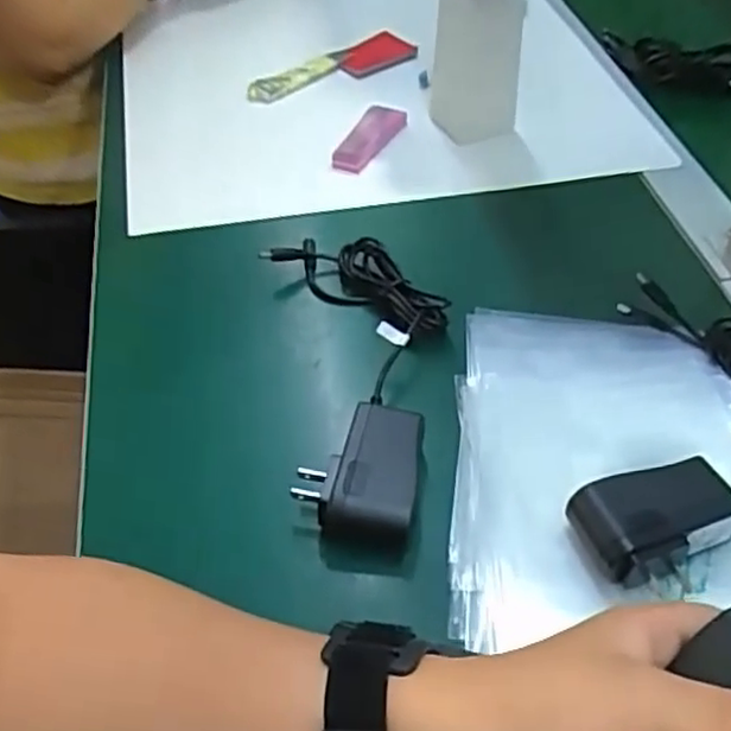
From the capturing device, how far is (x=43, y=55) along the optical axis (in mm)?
669

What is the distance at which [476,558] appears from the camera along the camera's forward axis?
1.236 feet

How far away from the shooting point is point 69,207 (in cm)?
85.1

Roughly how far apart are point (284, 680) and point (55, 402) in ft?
2.136

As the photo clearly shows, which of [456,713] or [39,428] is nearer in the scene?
[456,713]

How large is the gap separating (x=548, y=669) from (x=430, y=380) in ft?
0.811

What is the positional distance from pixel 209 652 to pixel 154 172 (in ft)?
1.722

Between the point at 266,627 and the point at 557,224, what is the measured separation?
1.365ft

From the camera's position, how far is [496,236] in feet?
1.998

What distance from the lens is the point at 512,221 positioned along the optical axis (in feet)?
1.981

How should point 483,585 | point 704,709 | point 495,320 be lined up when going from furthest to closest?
point 495,320 → point 483,585 → point 704,709

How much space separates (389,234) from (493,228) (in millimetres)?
79

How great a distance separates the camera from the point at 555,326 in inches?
19.21

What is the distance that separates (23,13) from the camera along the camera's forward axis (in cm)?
64.9

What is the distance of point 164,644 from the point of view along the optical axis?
0.297 metres

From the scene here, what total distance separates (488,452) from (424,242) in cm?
23.0

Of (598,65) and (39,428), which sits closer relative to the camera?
(598,65)

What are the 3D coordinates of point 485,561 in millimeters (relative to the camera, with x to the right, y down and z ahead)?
(58, 94, 376)

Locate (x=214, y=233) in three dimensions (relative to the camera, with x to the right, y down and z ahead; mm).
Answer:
(-103, -90, 556)

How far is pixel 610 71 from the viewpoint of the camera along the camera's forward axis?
72.1 centimetres

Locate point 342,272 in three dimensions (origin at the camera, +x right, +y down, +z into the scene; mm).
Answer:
(-15, -60, 527)

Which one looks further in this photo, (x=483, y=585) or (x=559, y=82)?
(x=559, y=82)

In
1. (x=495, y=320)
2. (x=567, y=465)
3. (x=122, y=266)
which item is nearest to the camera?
(x=567, y=465)
